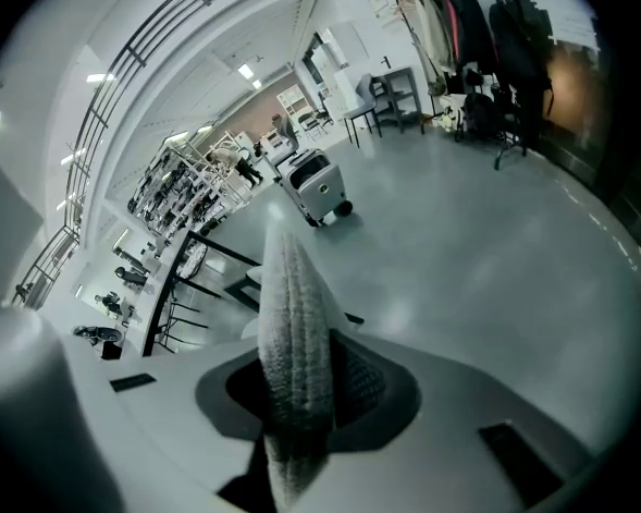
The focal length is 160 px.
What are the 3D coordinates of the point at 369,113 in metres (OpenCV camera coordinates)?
(0.764, -2.139, 1.926)

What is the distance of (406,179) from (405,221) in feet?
1.54

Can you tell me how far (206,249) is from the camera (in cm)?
128.0

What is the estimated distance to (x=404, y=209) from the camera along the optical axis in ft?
3.42

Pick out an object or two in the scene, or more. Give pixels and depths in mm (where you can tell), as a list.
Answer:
- curved backrest (365, 85)
- suitcase (317, 193): 916 mm

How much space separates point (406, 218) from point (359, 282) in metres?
0.53

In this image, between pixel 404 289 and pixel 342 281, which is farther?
pixel 342 281

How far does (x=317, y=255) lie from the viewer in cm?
119.7

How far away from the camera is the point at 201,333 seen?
1.35 m

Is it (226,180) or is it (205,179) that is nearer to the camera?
(205,179)

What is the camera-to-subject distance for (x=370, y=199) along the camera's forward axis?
49.17 inches

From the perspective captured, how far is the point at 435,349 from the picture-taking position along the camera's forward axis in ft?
1.90

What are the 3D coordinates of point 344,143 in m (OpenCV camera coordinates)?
(0.379, -1.718, 2.160)

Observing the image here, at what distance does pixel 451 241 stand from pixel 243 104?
656.6cm

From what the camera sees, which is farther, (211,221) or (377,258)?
(211,221)

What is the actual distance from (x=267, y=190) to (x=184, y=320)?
2.23m

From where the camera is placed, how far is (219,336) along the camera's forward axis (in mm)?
1227

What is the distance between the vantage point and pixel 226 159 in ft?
9.88
